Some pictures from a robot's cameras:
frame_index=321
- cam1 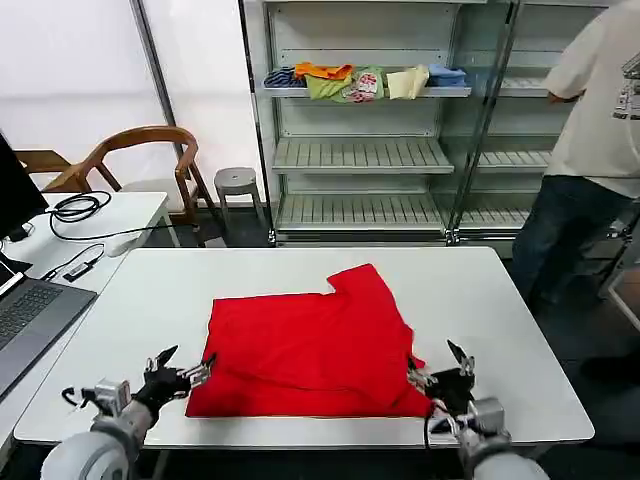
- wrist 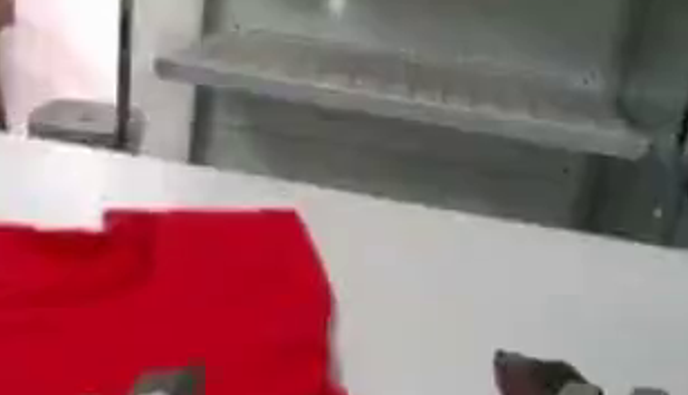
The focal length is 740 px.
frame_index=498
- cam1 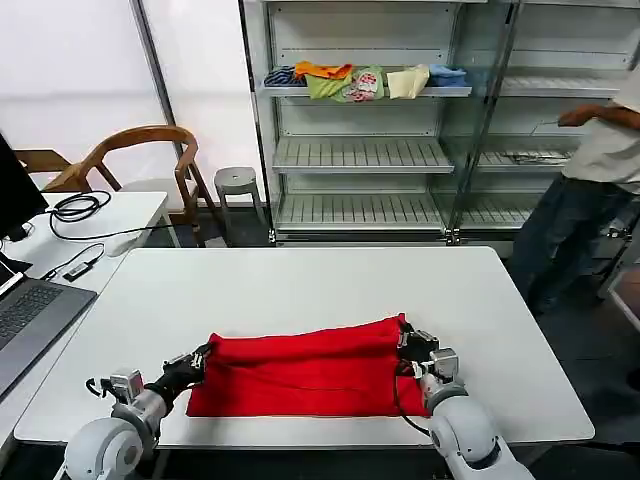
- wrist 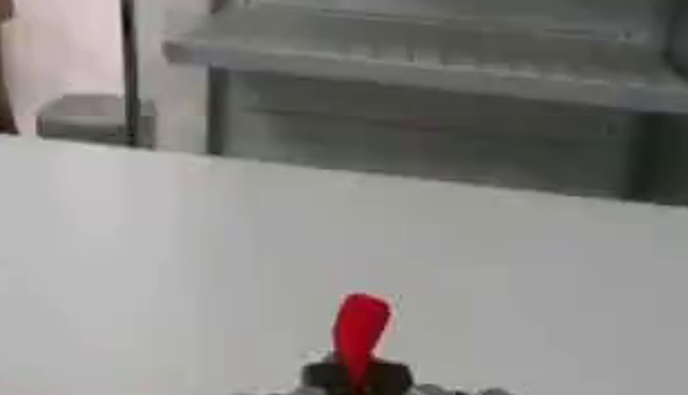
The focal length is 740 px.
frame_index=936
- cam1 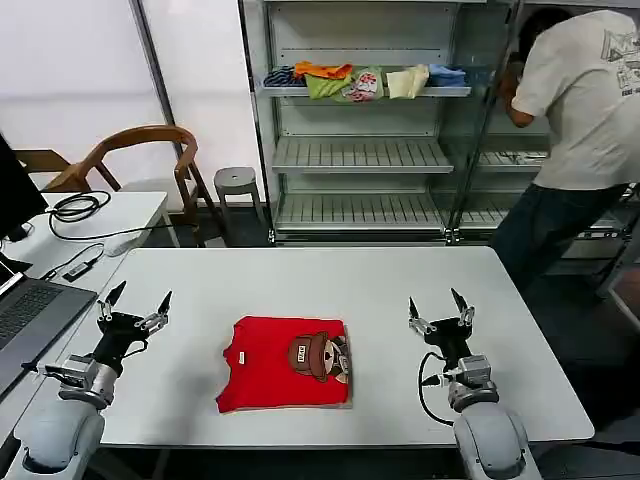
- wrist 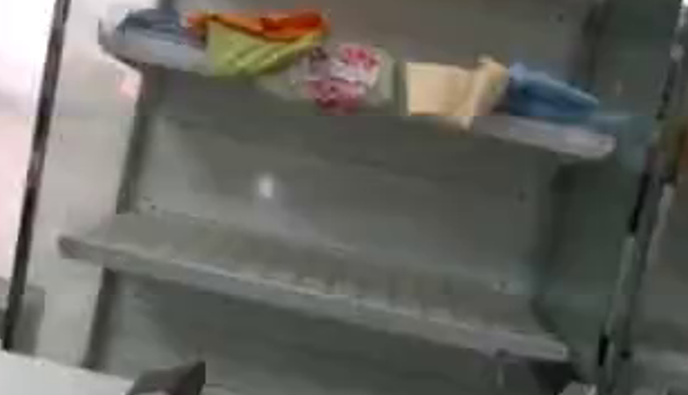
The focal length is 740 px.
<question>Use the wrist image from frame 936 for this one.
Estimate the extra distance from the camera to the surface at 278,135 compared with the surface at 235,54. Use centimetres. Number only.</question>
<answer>38</answer>
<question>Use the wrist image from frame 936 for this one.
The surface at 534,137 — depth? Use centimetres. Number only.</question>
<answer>125</answer>
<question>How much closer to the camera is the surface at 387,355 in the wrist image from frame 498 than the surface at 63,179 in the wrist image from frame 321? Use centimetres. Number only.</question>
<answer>27</answer>
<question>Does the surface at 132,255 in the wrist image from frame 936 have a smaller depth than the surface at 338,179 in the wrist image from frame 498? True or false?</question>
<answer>false</answer>
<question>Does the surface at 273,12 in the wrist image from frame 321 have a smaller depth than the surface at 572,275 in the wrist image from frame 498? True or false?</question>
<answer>false</answer>
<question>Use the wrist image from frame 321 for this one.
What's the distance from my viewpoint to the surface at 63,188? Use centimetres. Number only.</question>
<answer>59</answer>
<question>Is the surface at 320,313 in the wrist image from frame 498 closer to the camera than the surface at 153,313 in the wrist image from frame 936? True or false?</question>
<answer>true</answer>
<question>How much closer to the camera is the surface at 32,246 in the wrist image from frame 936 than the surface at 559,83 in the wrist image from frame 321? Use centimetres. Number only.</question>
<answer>43</answer>
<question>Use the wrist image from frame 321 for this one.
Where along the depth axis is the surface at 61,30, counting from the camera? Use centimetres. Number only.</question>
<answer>202</answer>
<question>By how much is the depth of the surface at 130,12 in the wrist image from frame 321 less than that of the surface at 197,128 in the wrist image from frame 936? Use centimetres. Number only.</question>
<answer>38</answer>
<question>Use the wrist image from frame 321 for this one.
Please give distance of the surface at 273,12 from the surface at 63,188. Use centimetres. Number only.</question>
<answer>117</answer>
